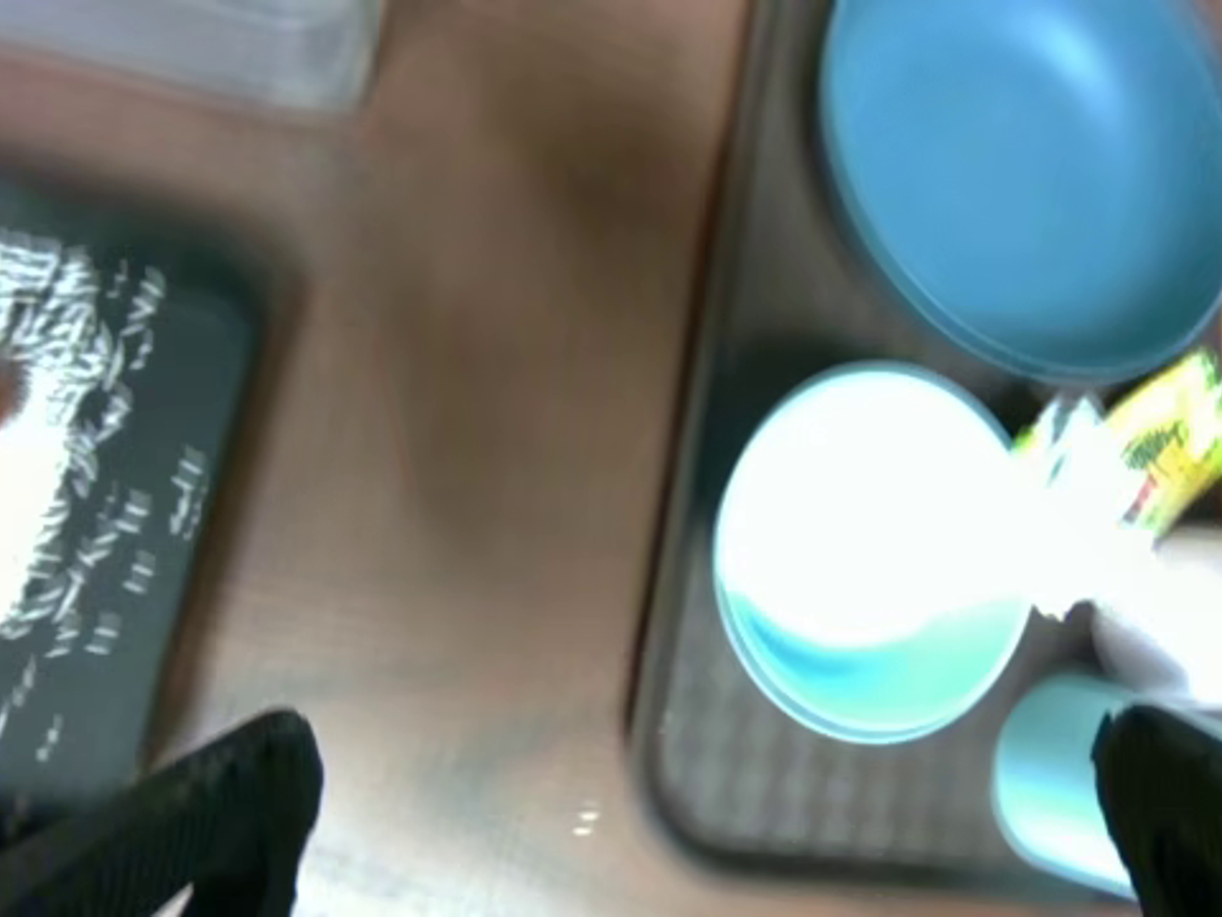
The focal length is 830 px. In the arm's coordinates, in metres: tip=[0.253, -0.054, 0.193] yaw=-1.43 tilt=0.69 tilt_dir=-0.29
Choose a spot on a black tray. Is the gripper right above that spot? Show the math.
Black tray: pixel (39, 750)
Where the gripper would land: (512, 643)
Offset right in the picture ~ -0.133 m
Offset up in the picture ~ -0.030 m
Picture right, in the arm's axes = (cos(yaw), sin(yaw)) = (cos(-1.43), sin(-1.43)) = (0.140, -0.990)
Picture up, in the arm's axes = (-sin(yaw), cos(yaw)) = (0.990, 0.140)
Move = offset right * picture right + offset up * picture up = -0.133 * (0.140, -0.990) + (-0.030) * (0.990, 0.140) = (-0.048, 0.127) m
New position = tip + move = (0.253, -0.054) + (-0.048, 0.127) = (0.205, 0.073) m
Length of the move = sqrt((-0.048)**2 + 0.127**2) = 0.136 m
Lined up (within 0.02 m)? 0.136 >= 0.02, so no
